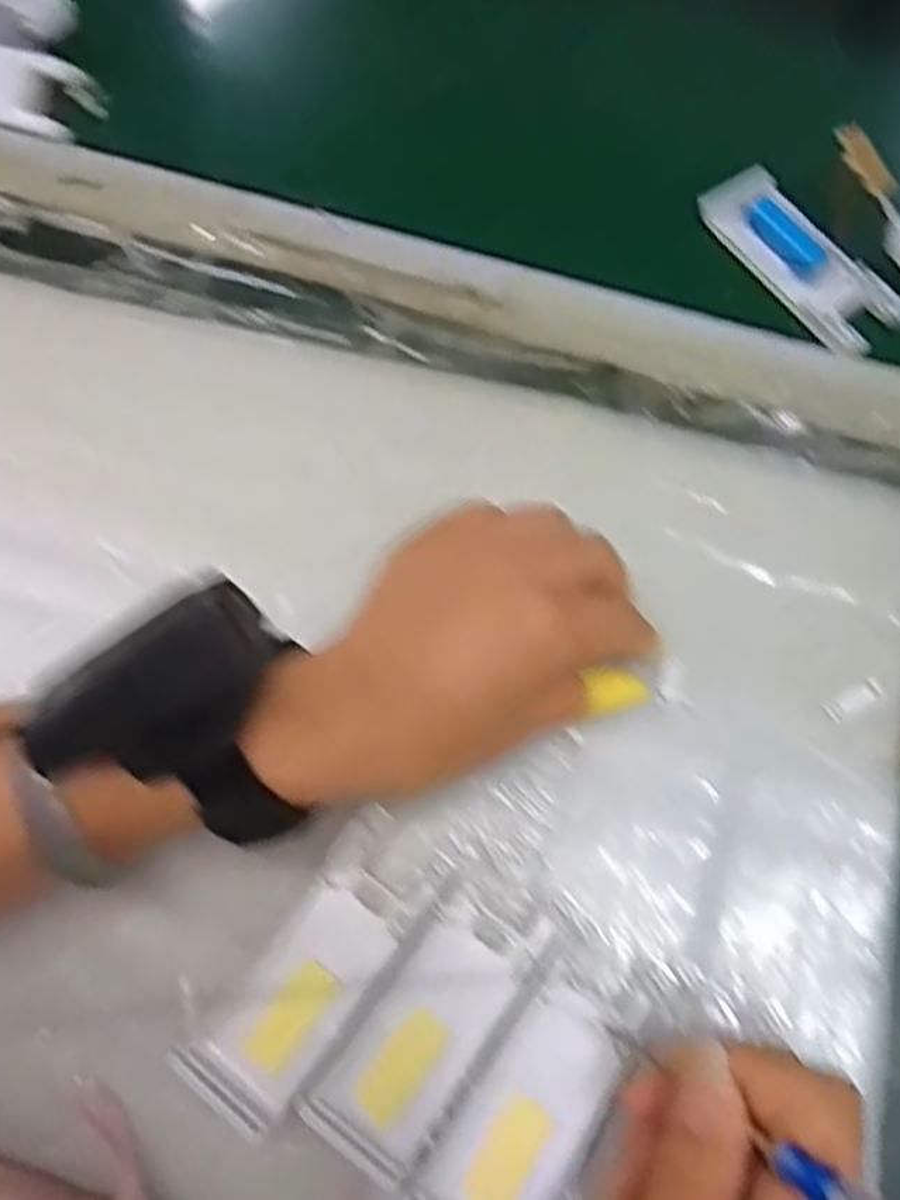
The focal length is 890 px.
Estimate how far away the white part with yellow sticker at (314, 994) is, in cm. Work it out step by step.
Edge pixels: (437, 822), (214, 1109)
True size ≈ 12.5 cm
Size in the image = √((437 - 214)² + (1109 - 822)²) = 363 px
Depth = focal length × true size / size in the image = 890 × 12.5 / 363 = 30.6 cm
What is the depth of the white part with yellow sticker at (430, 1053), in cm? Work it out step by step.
Edge pixels: (521, 939), (355, 1163)
True size ≈ 9.4 cm
Size in the image = √((521 - 355)² + (1163 - 939)²) = 279 px
Depth = focal length × true size / size in the image = 890 × 9.4 / 279 = 30.0 cm
